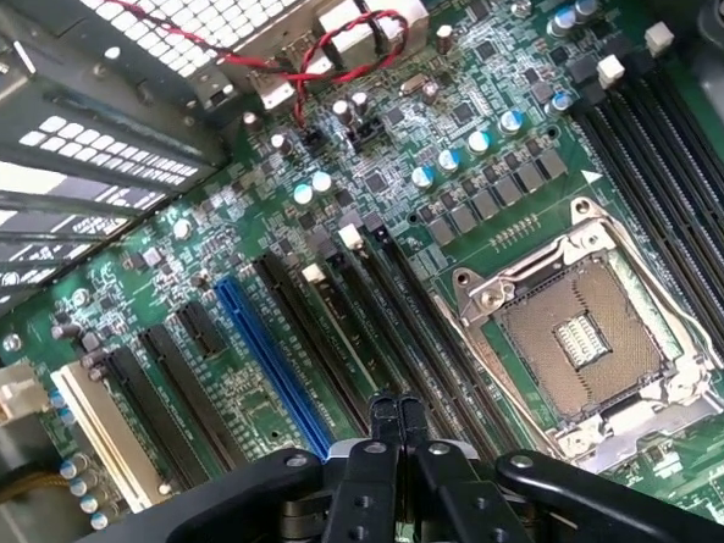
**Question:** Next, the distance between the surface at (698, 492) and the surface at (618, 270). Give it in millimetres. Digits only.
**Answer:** 99

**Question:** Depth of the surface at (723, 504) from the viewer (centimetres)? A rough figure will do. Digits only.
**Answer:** 20

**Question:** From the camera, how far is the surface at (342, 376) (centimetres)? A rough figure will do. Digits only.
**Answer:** 20

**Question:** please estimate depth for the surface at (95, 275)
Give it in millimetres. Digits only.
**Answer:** 218

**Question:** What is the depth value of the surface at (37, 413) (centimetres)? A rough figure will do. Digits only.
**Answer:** 22

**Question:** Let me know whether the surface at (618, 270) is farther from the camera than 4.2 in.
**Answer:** Yes.

